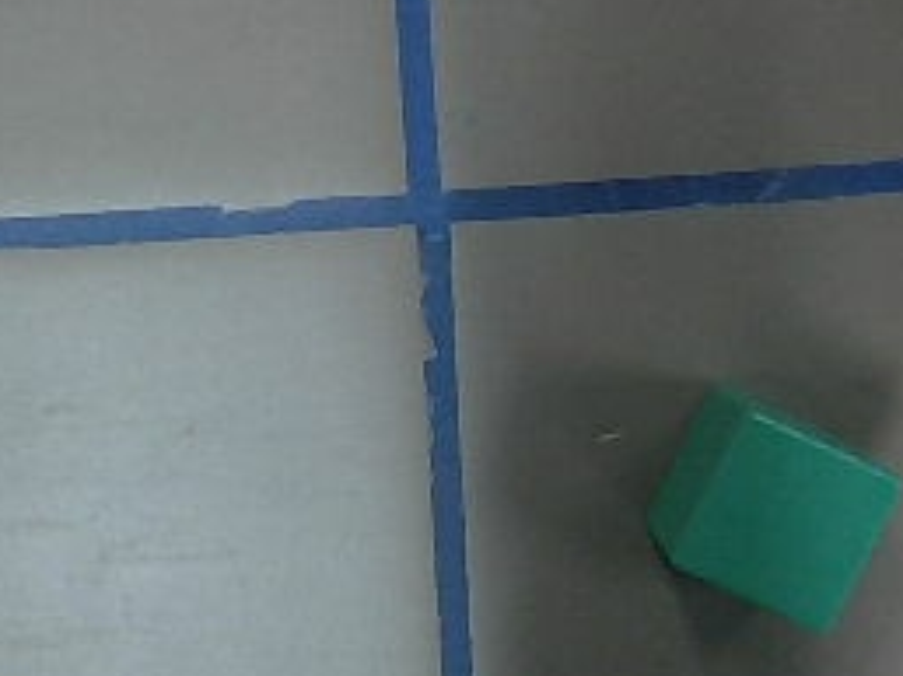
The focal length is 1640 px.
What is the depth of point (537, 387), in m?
0.51
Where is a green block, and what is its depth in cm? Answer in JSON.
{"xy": [775, 513], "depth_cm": 47.1}
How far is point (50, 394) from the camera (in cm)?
51.6
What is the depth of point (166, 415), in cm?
51.6
